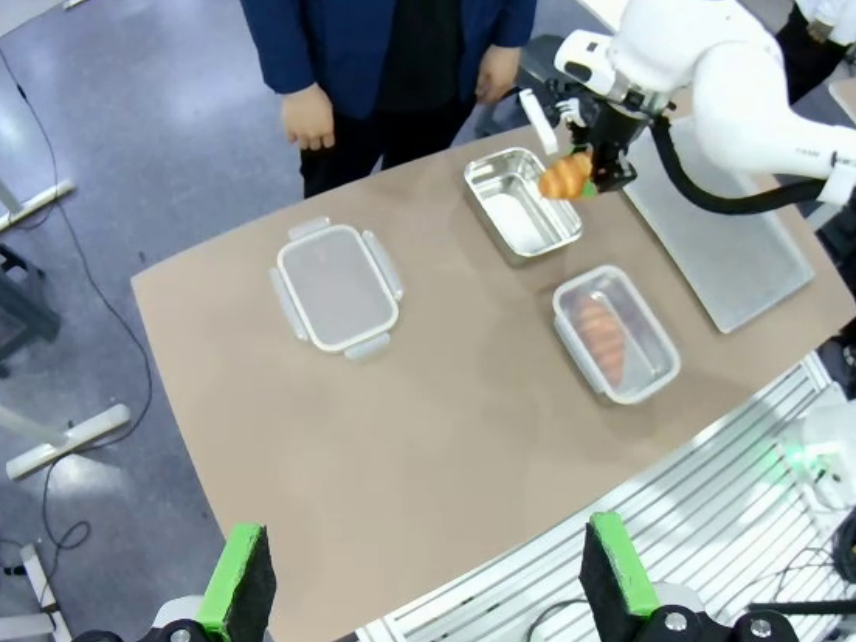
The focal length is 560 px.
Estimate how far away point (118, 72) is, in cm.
201.5
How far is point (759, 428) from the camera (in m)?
0.94
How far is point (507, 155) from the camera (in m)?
0.84
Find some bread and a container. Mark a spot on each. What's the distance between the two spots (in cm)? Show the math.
Bread: pixel (602, 334), depth ≈ 80.2 cm
Container: pixel (529, 225), depth ≈ 86.1 cm
Gap across the image ≈ 20.1 cm
Depth gap = 86.1 - 80.2 = 5.9 cm
Total distance = sqrt(gap across the image^2 + depth gap^2) = sqrt(20.1^2 + 5.9^2) = 20.9 cm
